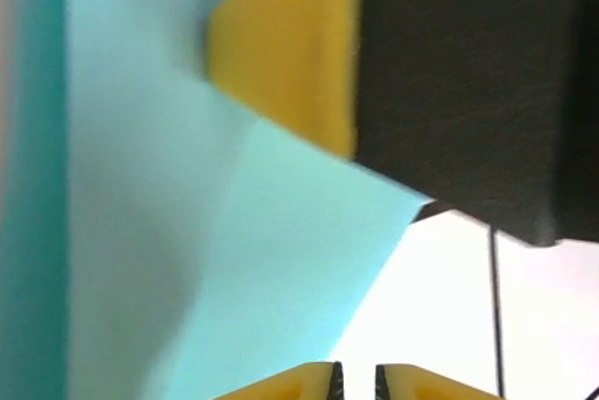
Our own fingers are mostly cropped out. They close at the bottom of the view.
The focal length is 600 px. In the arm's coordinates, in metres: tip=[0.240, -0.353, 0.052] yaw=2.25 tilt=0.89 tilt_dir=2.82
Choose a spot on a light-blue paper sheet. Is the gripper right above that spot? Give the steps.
Light-blue paper sheet: pixel (187, 254)
Where the gripper would land: (216, 336)
Gap right in the image ≈ -0.007 m
Gap up in the image ≈ 0.017 m
Image right, in the arm's axes = (cos(yaw), sin(yaw)) = (cos(2.25), sin(2.25)) = (-0.628, 0.778)
Image up, in the arm's axes = (-sin(yaw), cos(yaw)) = (-0.778, -0.628)
Move = gap right · image right + gap up · image up = -0.007 · (-0.628, 0.778) + 0.017 · (-0.778, -0.628) = (-0.009, -0.016) m
New position = tip + move = (0.240, -0.353) + (-0.009, -0.016) = (0.231, -0.369) m
Distance to move = √((-0.009)² + (-0.016)²) = 0.018 m
Lined up (within 0.02 m)? 0.018 < 0.02, so yes
